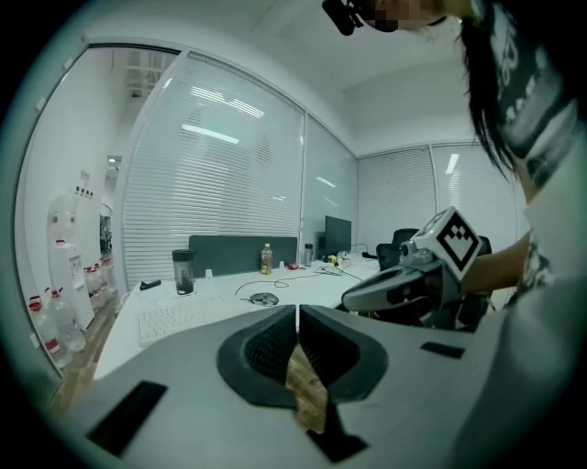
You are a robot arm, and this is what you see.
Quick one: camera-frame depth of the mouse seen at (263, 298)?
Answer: About 52.4 centimetres.
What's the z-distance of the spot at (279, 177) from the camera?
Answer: About 108.3 centimetres.
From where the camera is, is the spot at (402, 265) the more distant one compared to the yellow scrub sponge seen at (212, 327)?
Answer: Not in the image.
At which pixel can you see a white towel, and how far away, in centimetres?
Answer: No white towel in this image.
